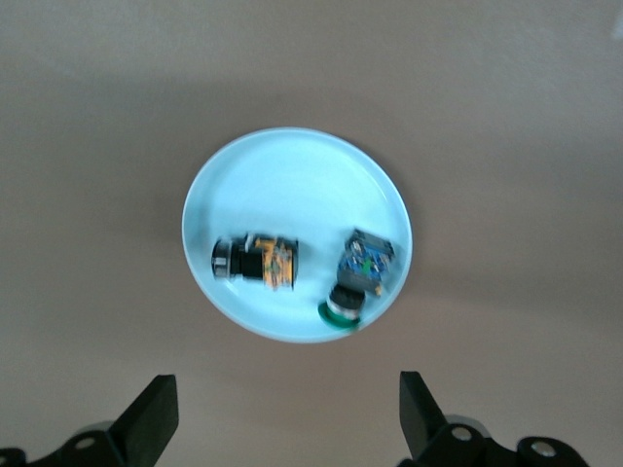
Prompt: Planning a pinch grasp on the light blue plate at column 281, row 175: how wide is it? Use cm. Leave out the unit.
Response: 18.4

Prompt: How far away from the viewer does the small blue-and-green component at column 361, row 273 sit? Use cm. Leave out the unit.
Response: 29.2

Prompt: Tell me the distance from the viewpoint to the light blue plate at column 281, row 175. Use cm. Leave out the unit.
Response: 29.6

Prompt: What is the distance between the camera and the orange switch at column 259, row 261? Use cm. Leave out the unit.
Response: 29.7

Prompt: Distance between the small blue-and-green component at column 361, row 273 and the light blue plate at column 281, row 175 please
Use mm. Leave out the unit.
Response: 99

